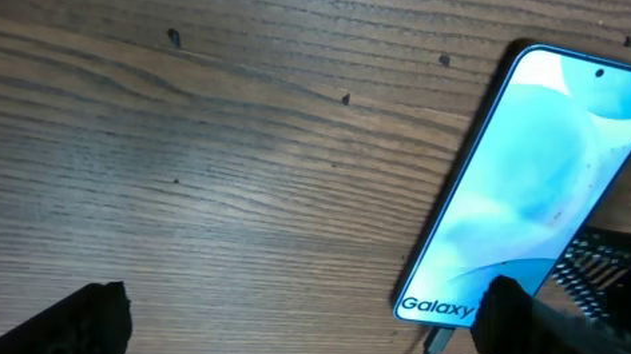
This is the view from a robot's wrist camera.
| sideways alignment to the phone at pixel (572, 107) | 12.7cm right. |
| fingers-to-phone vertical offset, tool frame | 0.7cm up. |
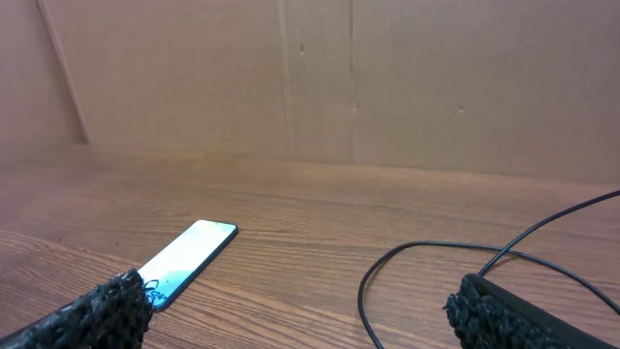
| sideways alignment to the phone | 16.7cm left. |
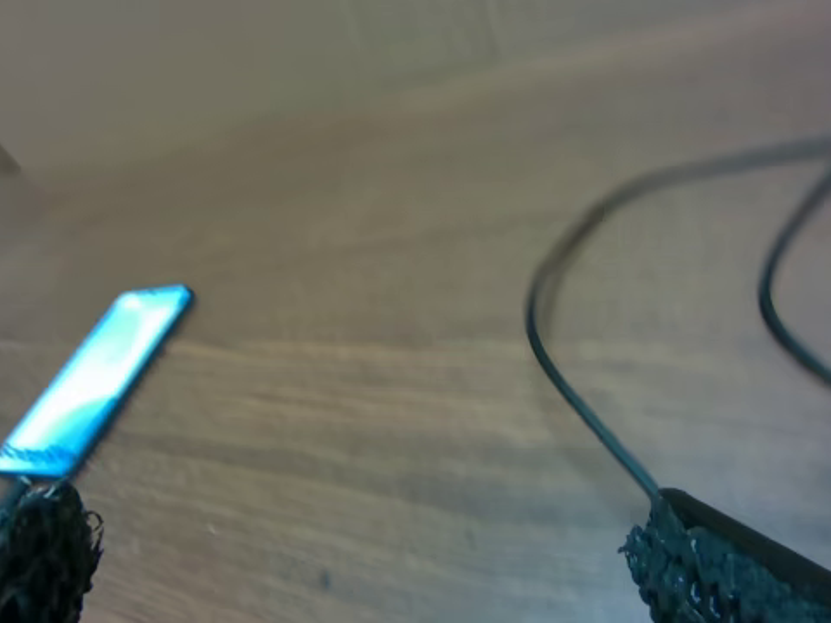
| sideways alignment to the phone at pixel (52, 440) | 20.0cm left. |
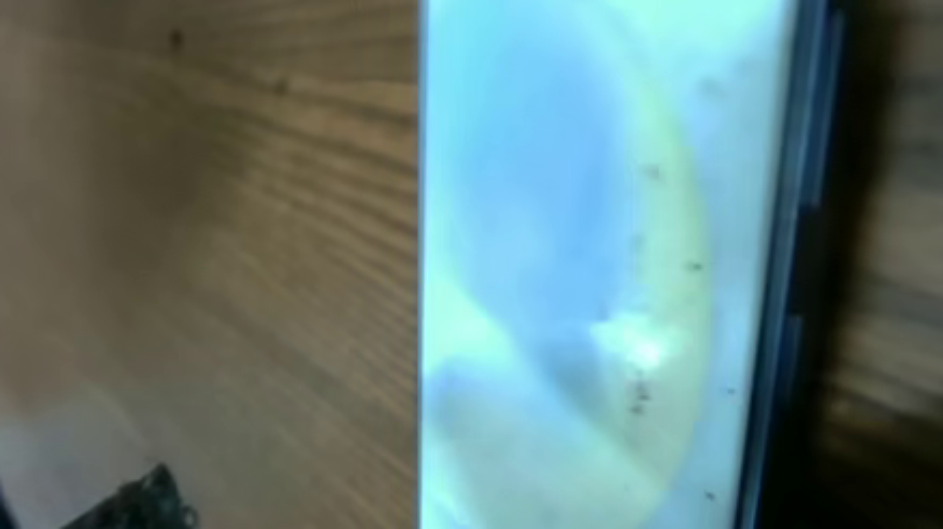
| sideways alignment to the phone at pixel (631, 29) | 1.9cm right. |
